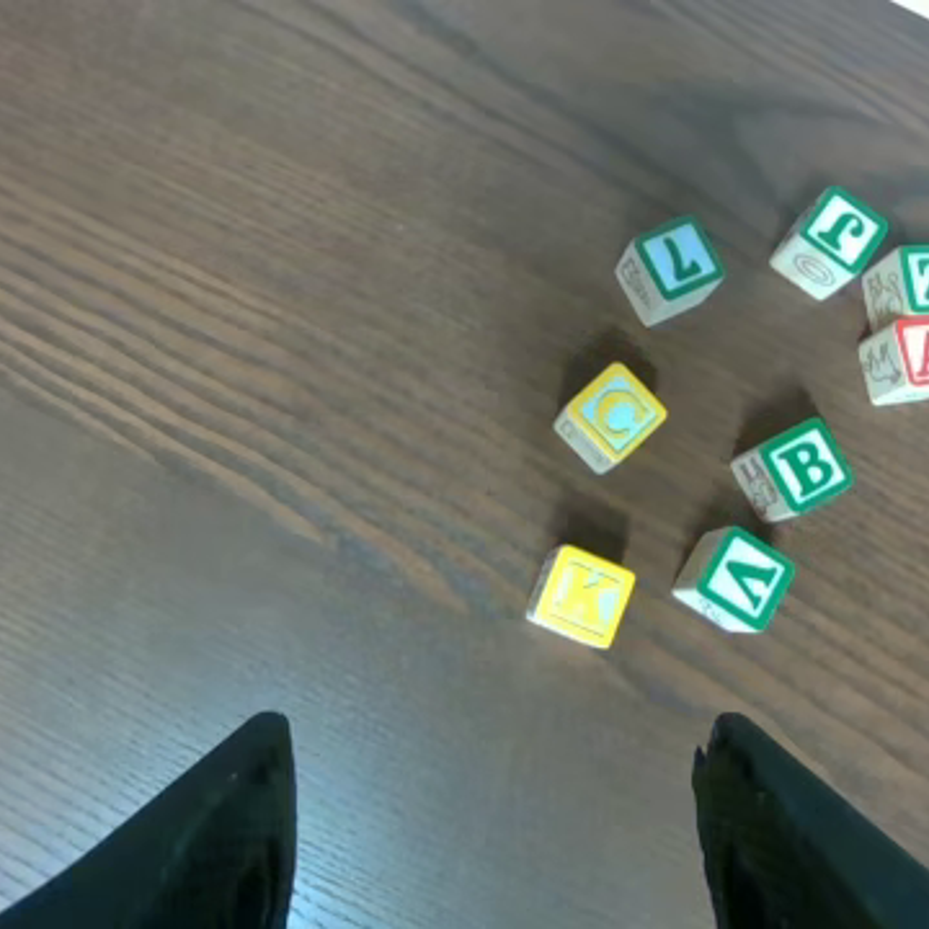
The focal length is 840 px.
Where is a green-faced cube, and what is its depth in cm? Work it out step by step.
Location: (672, 272)
Edges: (625, 292), (713, 248)
Apparent size = √((713 − 625)² + (292 − 248)²) = 98 px
Real size ≈ 3.9 cm
Distance from the camera = focal length × real size ÷ apparent size = 840 × 3.9 ÷ 98 = 33.4 cm
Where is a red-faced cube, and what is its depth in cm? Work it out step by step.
Location: (917, 352)
Edges: (906, 319), (926, 399)
Apparent size = √((926 − 906)² + (399 − 319)²) = 82 px
Real size ≈ 3.4 cm
Distance from the camera = focal length × real size ÷ apparent size = 840 × 3.4 ÷ 82 = 34.8 cm
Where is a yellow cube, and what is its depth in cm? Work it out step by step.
Location: (584, 584)
Edges: (540, 579), (621, 613)
Apparent size = √((621 − 540)² + (613 − 579)²) = 88 px
Real size ≈ 3.2 cm
Distance from the camera = focal length × real size ÷ apparent size = 840 × 3.2 ÷ 88 = 30.5 cm
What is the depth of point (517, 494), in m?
0.344
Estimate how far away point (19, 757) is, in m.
0.309
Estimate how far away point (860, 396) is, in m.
0.366
